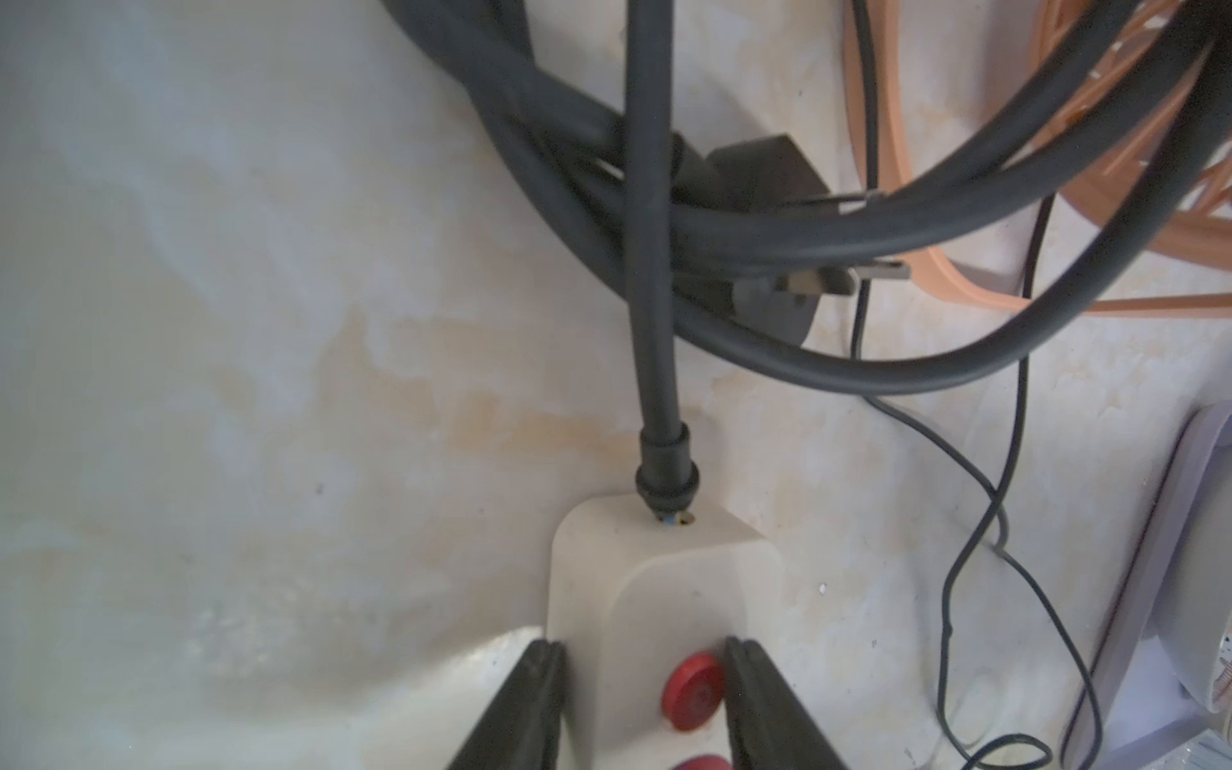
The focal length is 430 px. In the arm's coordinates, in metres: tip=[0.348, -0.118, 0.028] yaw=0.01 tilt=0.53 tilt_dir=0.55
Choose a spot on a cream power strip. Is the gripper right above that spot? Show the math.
Cream power strip: at (656, 601)
Spot straight below the gripper: (631, 653)
Gap right in the picture ≈ -0.001 m
Gap up in the picture ≈ 0.019 m
Picture right, in the arm's axes = (cos(yaw), sin(yaw)) = (cos(0.01), sin(0.01)) = (1.000, 0.010)
Picture up, in the arm's axes = (-sin(yaw), cos(yaw)) = (-0.010, 1.000)
Move = gap right · picture right + gap up · picture up = -0.001 · (1.000, 0.010) + 0.019 · (-0.010, 1.000) = (-0.001, 0.019) m
Goal = tip + move = (0.348, -0.118) + (-0.001, 0.019) = (0.347, -0.099) m
Length of the move = √((-0.001)² + 0.019²) = 0.019 m
Lined up (within 0.02 m)? 0.019 < 0.02, so yes
